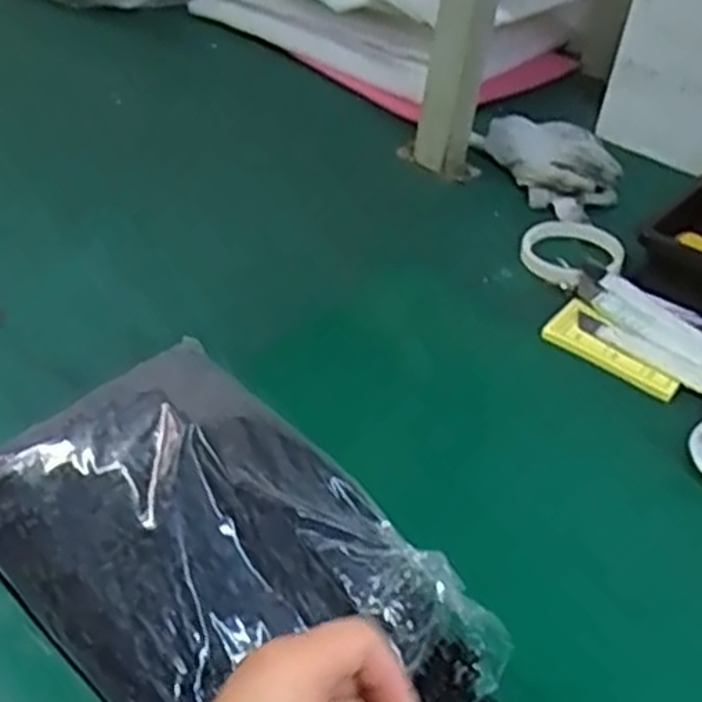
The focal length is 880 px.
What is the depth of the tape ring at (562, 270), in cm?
78.8
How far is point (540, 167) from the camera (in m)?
0.869
